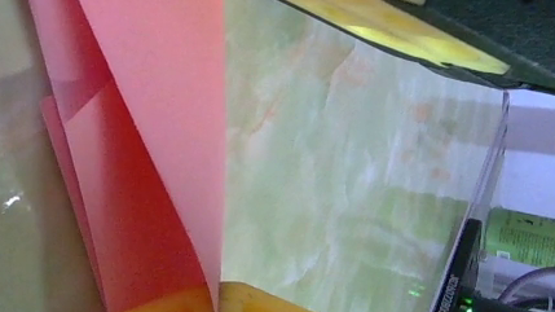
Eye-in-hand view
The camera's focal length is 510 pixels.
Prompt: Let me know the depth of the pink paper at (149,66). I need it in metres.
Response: 0.074 metres.

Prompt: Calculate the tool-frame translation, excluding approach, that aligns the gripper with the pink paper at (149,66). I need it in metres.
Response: Left 0.010 metres; up 0.043 metres.

